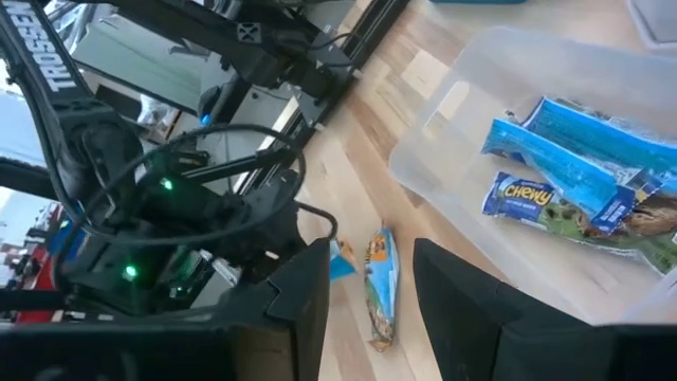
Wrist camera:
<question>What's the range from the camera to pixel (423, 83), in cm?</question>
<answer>The camera is 42.3 cm from pixel (423, 83).</answer>
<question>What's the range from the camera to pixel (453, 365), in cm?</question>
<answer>The camera is 7.8 cm from pixel (453, 365).</answer>
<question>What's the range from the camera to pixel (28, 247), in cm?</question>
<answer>The camera is 333.1 cm from pixel (28, 247).</answer>
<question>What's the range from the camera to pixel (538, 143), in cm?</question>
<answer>The camera is 24.1 cm from pixel (538, 143).</answer>
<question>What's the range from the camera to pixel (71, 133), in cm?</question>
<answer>The camera is 27.1 cm from pixel (71, 133).</answer>
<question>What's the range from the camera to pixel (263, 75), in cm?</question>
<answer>The camera is 50.2 cm from pixel (263, 75).</answer>
